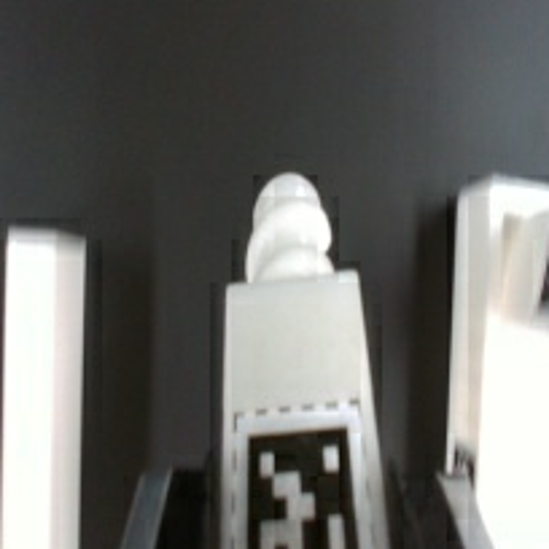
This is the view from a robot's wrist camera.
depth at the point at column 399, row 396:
0.203 meters
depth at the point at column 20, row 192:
0.205 meters
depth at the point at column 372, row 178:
0.209 meters
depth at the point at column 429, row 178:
0.209 meters
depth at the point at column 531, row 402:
0.200 meters
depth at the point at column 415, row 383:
0.203 meters
